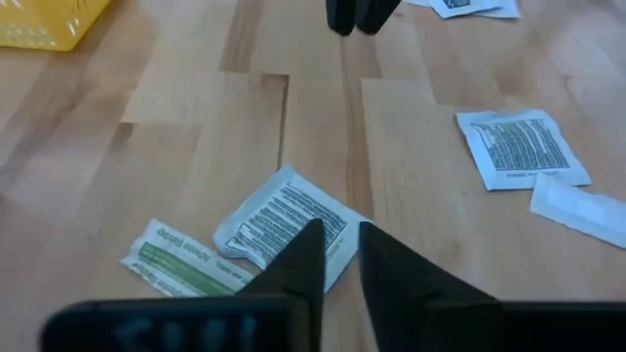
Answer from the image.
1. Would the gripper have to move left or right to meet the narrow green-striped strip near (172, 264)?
Left.
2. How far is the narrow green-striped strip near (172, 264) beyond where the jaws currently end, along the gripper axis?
1.0 cm.
